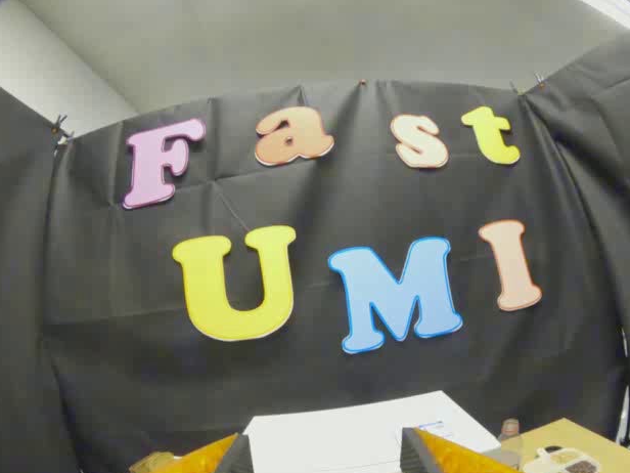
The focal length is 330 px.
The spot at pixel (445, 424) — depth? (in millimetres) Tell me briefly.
From where the picture was taken, the spot at pixel (445, 424) is about 449 mm away.
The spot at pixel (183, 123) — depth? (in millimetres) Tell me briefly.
From where the picture was taken, the spot at pixel (183, 123) is about 1125 mm away.
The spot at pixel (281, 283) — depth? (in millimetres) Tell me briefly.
From where the picture was taken, the spot at pixel (281, 283) is about 913 mm away.
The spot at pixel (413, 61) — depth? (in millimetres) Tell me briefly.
From where the picture was taken, the spot at pixel (413, 61) is about 2200 mm away.
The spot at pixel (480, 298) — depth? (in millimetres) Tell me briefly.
From where the picture was taken, the spot at pixel (480, 298) is about 908 mm away.
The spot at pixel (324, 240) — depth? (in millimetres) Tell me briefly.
From where the picture was taken, the spot at pixel (324, 240) is about 970 mm away.
